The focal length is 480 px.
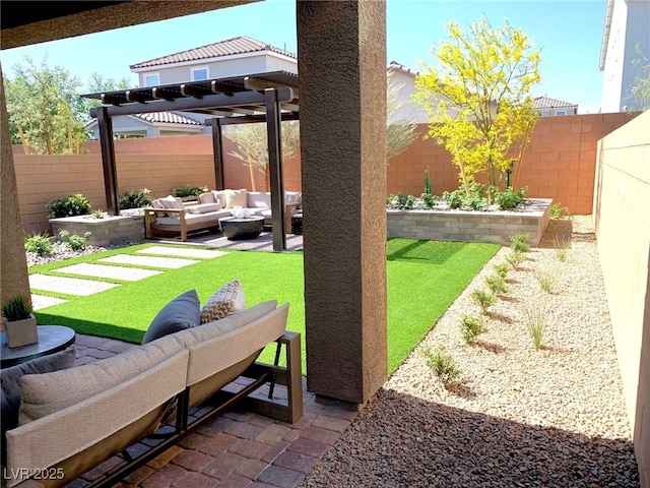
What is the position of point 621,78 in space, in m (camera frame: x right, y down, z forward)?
(7.78, -4.34, 12.69)

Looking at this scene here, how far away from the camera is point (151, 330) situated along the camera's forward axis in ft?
9.75

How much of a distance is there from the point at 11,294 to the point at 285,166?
33.3 ft

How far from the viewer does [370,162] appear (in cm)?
300

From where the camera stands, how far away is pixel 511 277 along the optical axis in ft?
21.8

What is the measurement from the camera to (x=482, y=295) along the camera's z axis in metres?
5.16

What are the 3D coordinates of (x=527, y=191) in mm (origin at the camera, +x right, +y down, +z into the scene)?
(5063, -1307, 12062)

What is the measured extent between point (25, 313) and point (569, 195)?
1184 cm

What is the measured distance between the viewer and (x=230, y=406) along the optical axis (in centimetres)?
287

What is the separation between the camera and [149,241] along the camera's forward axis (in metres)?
10.6

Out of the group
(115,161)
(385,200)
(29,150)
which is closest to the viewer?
(385,200)

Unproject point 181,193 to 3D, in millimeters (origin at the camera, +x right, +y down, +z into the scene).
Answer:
(-4056, -1419, 13625)

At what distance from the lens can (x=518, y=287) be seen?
6.17 meters

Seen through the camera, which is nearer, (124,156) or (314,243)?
(314,243)

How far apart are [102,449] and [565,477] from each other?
88.6 inches

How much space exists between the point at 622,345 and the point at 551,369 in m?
0.54

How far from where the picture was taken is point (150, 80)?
80.4 ft

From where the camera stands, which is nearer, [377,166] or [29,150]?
[377,166]

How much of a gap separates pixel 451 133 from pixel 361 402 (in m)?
8.60

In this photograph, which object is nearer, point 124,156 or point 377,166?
point 377,166

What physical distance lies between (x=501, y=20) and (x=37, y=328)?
9.55 meters

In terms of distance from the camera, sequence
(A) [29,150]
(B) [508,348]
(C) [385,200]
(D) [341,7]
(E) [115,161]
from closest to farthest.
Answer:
(D) [341,7], (C) [385,200], (B) [508,348], (E) [115,161], (A) [29,150]

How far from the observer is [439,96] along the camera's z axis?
41.2 feet
